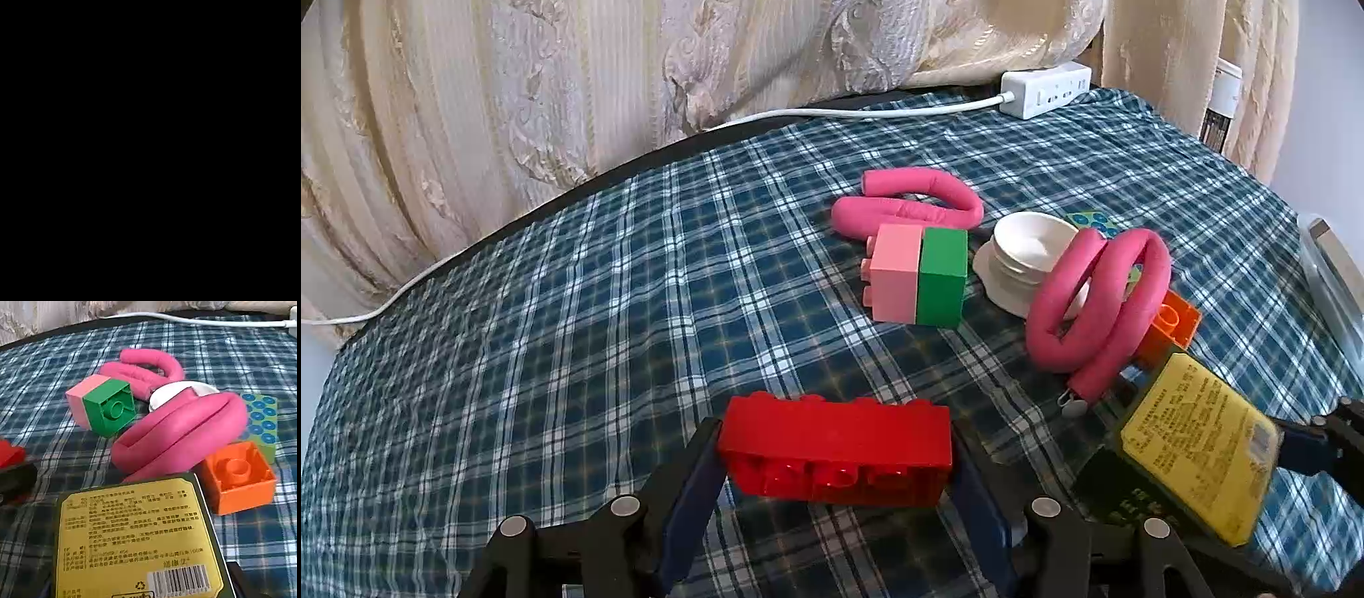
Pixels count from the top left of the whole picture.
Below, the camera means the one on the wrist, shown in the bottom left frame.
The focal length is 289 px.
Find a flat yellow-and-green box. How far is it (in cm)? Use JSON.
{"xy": [137, 536], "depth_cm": 10.8}
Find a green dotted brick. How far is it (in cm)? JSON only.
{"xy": [261, 423], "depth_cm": 17.3}
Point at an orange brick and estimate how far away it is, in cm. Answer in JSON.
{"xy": [239, 479], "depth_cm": 13.9}
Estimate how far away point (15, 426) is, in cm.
23.9
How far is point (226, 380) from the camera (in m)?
0.24
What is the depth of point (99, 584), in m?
0.10
